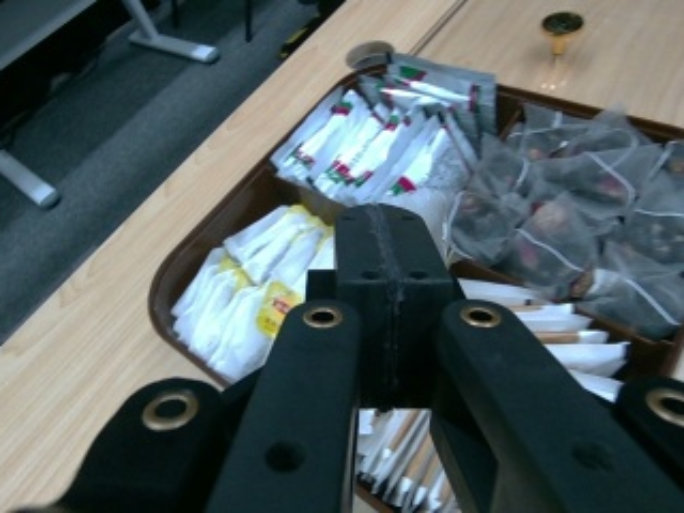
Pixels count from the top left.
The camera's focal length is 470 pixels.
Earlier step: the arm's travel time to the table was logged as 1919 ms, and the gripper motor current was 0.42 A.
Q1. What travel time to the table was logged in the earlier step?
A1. The logged travel time to the table was 1919 ms.

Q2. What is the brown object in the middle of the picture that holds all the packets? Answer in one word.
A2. Tray

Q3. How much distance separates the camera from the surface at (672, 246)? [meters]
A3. Roughly 0.221 meters

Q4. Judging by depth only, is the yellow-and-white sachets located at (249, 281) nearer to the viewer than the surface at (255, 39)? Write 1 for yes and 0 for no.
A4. 1

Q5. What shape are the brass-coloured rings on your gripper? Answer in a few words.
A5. Round, like small circles.

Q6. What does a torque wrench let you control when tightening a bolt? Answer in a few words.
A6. The tightening torque applied.

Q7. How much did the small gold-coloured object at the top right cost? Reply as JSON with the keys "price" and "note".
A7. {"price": null, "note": "The price can't be told from the photo."}

